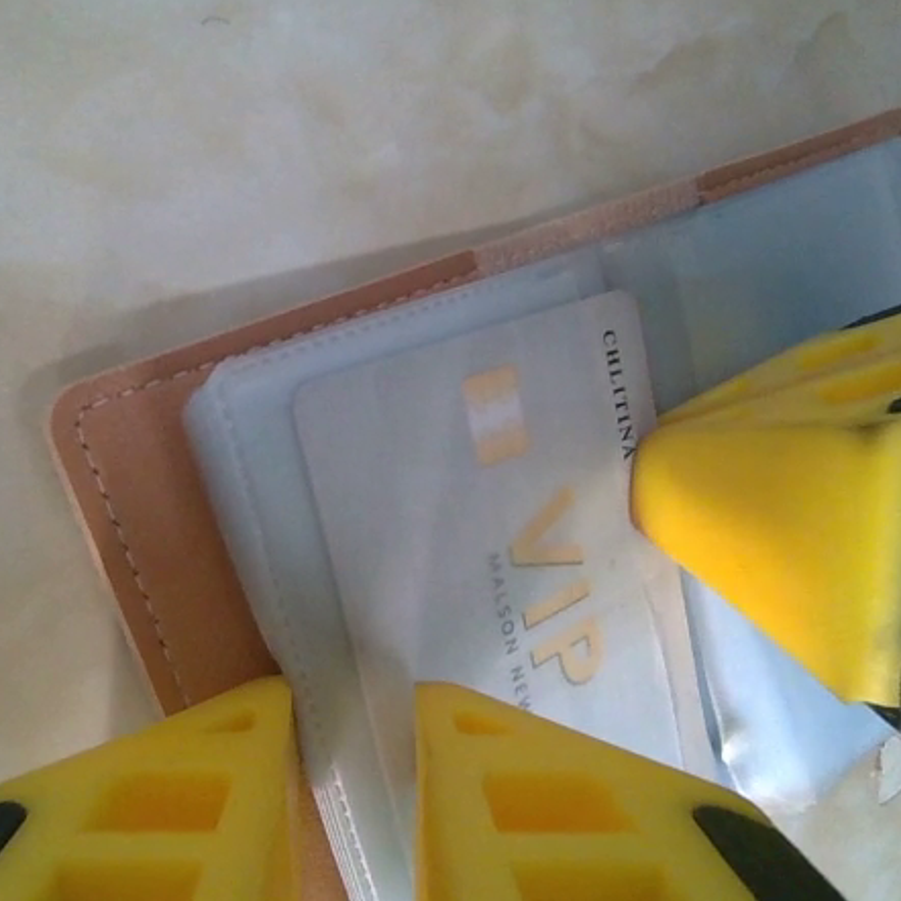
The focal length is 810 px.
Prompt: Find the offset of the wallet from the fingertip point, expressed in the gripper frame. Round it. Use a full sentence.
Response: I can touch the wallet with my fingertips by moving 3 inches right, 2 inches up and 3 inches forward.

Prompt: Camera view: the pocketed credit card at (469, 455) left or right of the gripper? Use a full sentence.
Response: For alignment with the pocketed credit card, the direction of travel is right.

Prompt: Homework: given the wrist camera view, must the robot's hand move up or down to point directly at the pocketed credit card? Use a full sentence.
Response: In the wrist camera frame, the gripper points at the pocketed credit card by going up.

